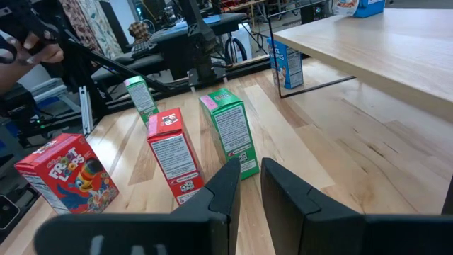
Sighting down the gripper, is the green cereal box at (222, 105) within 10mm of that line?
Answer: no
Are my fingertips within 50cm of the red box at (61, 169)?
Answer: yes
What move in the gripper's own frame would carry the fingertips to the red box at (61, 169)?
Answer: Go 9.2in to the left, 3.9in down and 6.6in forward.
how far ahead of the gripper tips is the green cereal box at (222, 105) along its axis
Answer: 7.2in from the fingertips.
